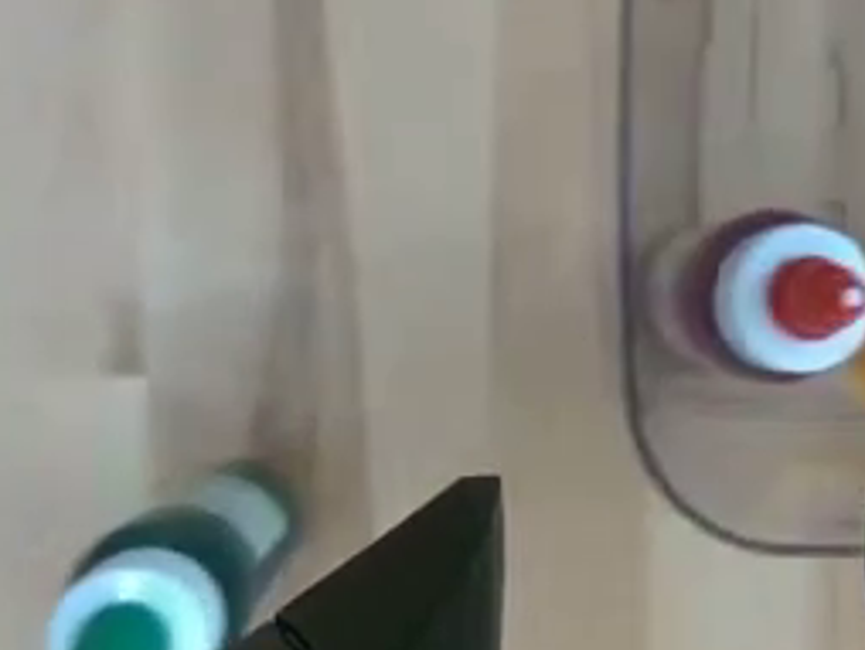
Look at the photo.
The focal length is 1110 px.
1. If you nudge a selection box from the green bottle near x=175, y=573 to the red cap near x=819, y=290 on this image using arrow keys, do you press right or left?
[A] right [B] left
A
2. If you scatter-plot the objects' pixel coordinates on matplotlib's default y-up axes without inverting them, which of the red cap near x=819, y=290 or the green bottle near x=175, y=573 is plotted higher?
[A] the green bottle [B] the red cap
A
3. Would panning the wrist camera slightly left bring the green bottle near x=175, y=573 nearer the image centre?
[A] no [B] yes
B
